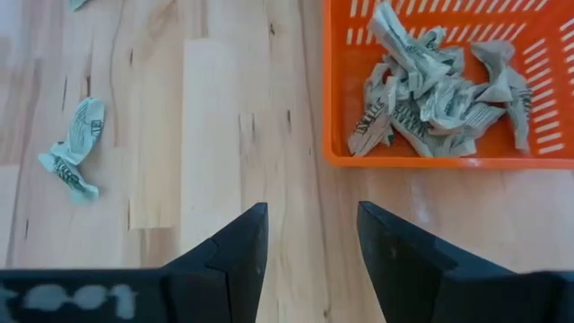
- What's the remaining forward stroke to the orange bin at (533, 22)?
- It's 10.9 centimetres.
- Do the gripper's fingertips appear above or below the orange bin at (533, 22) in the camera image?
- The gripper's fingertips appear below the orange bin at (533, 22) in the camera image.
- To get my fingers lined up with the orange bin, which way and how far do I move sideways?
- Maybe 14.7 centimetres to the right.
